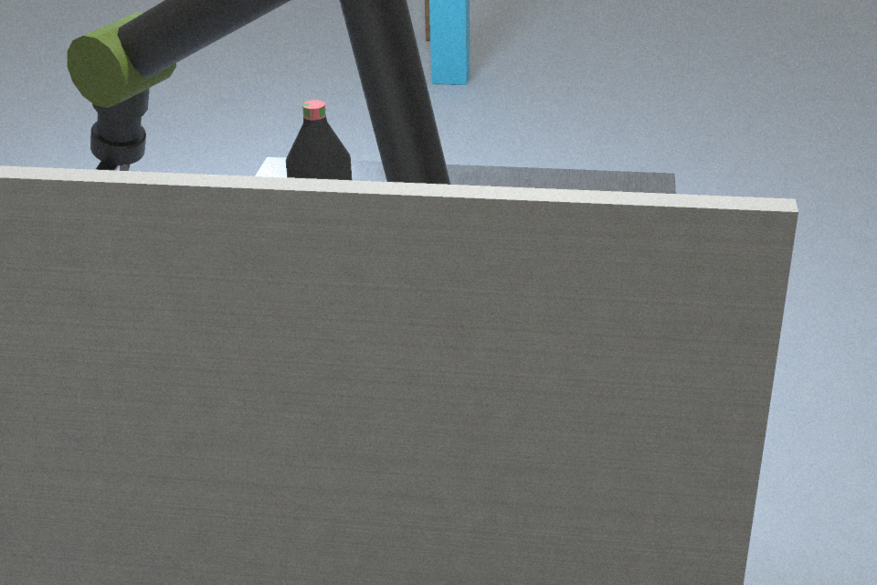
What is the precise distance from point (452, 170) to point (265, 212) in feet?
4.18

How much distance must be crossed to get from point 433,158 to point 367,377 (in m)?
0.49

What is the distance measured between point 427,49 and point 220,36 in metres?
3.29

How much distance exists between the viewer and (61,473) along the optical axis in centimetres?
103.7

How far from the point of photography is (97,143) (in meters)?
1.58

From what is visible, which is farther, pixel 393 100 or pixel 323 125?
pixel 323 125

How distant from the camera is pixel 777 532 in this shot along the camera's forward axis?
2294mm

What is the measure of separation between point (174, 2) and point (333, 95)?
287.1cm

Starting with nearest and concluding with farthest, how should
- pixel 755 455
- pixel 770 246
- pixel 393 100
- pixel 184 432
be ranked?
1. pixel 770 246
2. pixel 755 455
3. pixel 184 432
4. pixel 393 100

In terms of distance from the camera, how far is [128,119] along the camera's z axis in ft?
5.08

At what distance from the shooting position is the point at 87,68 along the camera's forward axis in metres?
1.49

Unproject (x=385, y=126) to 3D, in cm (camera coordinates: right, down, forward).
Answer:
(-6.0, -18.6, 135.1)

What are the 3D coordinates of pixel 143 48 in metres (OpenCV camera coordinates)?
(-0.356, -0.294, 1.454)

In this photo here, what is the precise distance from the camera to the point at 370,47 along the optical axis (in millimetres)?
1312

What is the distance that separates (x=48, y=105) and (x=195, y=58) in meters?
0.63

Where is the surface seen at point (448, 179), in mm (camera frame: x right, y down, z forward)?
(11, -132, 1404)

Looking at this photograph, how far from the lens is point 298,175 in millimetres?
1599

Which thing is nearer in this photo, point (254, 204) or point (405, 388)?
point (254, 204)

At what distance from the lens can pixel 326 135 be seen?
1.59 m

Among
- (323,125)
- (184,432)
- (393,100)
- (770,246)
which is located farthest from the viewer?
(323,125)

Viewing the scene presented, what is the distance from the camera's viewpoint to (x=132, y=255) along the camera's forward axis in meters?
0.91

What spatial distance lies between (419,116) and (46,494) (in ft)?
1.89
